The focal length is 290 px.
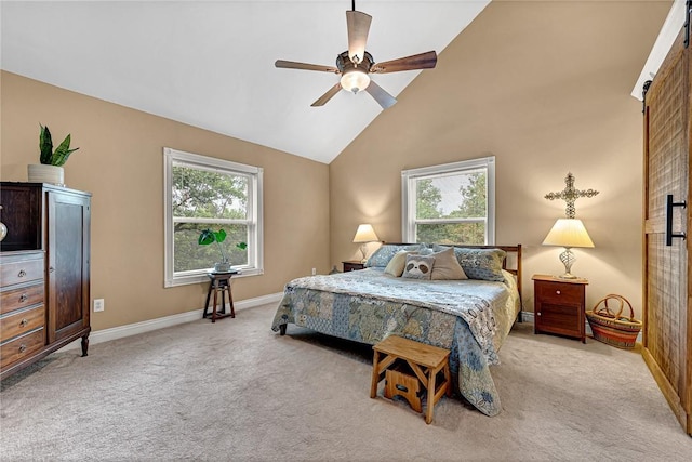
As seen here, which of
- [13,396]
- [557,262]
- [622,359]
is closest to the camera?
[13,396]

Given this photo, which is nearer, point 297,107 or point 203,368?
point 203,368

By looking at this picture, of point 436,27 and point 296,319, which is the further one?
point 436,27

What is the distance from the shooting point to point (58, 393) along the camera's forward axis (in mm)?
2035

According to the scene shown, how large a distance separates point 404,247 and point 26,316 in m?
3.69

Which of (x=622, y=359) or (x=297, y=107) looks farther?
(x=297, y=107)

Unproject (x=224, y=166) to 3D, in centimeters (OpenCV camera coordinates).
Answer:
(-167, -89, 404)

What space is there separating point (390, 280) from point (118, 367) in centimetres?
257

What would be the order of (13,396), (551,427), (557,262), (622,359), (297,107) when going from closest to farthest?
(551,427) < (13,396) < (622,359) < (557,262) < (297,107)

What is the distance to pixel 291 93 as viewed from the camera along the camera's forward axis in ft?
12.8

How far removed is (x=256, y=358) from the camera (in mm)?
2605

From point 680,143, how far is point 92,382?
4.33 m

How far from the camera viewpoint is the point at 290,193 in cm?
495

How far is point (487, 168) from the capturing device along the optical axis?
12.9 ft

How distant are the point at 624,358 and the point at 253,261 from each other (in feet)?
14.3

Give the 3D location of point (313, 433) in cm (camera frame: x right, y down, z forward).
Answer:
(-18, 113, 165)

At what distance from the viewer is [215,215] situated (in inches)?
160

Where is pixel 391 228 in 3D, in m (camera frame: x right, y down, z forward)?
(0.76, -0.04, 4.87)

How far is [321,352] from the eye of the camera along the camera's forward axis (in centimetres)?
273

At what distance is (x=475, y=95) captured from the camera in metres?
4.01

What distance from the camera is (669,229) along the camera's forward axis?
5.67ft

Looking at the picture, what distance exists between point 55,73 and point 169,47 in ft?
3.28

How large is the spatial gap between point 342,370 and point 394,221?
9.54 ft
